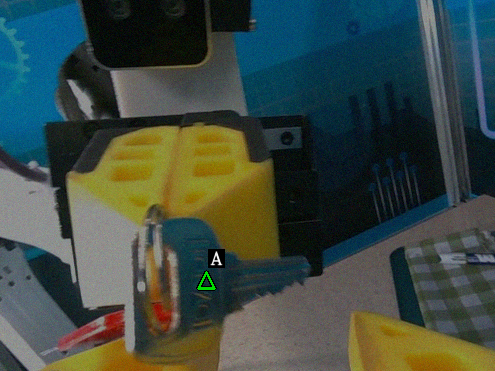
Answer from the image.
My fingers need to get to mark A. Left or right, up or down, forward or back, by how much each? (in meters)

0.014 m left, then 0.025 m up, then 0.012 m back

